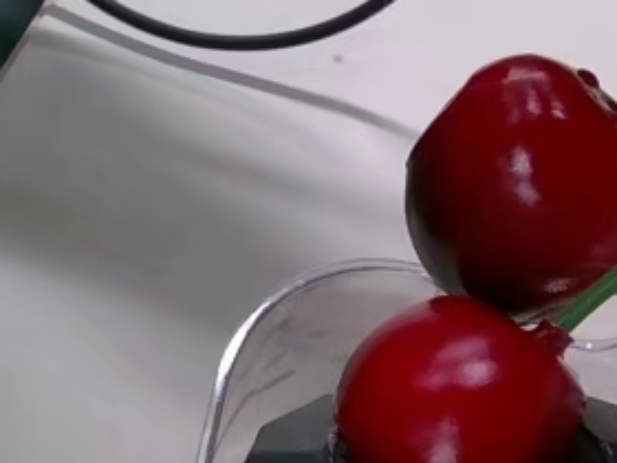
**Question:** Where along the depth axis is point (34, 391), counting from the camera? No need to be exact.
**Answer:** Somewhere near 25 centimetres.

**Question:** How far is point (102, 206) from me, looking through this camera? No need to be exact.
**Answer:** Point (102, 206) sits about 29 centimetres away.

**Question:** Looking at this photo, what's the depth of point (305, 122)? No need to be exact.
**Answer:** Roughly 32 centimetres.

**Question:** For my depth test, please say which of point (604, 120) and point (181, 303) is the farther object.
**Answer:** It would be point (181, 303).

